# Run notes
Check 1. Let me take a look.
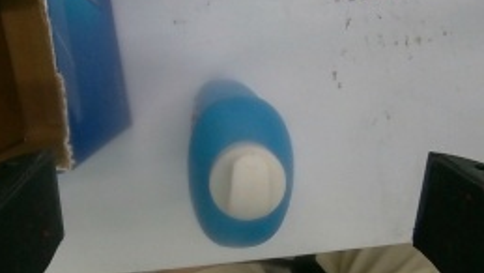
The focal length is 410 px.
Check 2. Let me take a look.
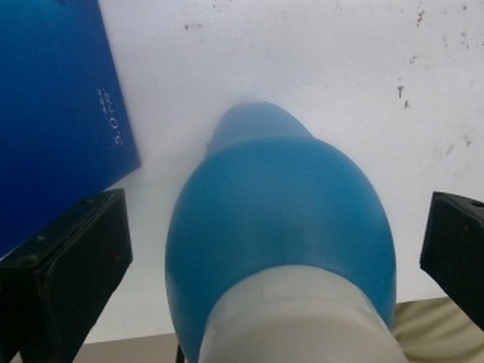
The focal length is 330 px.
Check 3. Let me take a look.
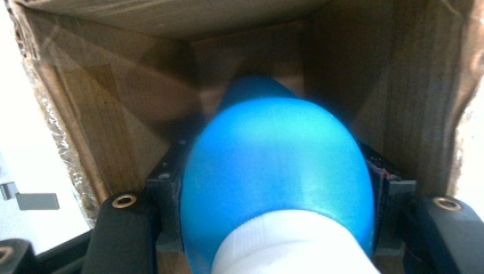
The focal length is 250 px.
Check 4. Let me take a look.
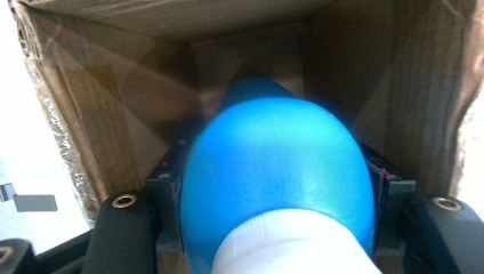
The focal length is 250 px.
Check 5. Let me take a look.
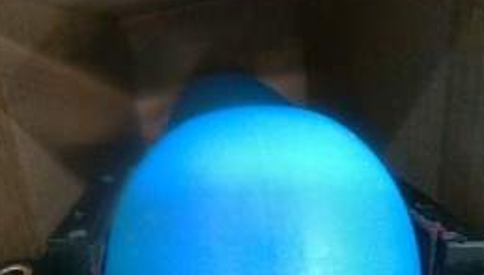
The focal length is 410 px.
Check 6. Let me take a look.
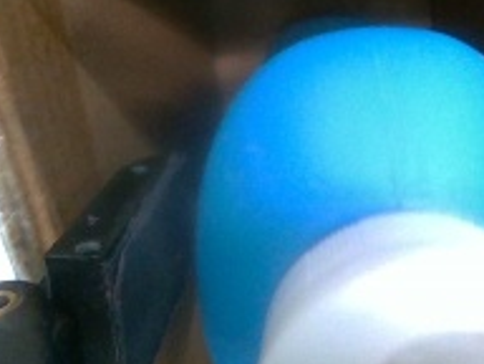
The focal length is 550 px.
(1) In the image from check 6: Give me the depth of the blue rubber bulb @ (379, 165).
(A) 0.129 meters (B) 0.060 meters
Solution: (B) 0.060 meters
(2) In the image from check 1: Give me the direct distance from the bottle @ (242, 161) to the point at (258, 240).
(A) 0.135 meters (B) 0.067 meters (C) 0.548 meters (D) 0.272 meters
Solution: (B) 0.067 meters
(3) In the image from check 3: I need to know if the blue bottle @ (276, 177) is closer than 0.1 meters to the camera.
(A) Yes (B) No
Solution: (A) Yes
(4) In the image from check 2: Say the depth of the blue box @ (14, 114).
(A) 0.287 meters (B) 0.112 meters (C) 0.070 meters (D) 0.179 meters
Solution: (B) 0.112 meters
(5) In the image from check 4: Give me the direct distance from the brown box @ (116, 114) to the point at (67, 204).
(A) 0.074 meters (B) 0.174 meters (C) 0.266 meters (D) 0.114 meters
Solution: (C) 0.266 meters
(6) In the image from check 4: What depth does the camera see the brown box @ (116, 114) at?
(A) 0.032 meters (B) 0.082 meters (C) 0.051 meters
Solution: (B) 0.082 meters
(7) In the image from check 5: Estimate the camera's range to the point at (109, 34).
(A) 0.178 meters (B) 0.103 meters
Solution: (A) 0.178 meters
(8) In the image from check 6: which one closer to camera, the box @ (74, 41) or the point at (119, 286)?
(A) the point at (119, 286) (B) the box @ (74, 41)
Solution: (A) the point at (119, 286)
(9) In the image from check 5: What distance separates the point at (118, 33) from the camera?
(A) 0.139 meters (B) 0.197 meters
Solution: (B) 0.197 meters
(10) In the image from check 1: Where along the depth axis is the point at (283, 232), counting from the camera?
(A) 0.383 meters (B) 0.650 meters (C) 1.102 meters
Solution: (A) 0.383 meters
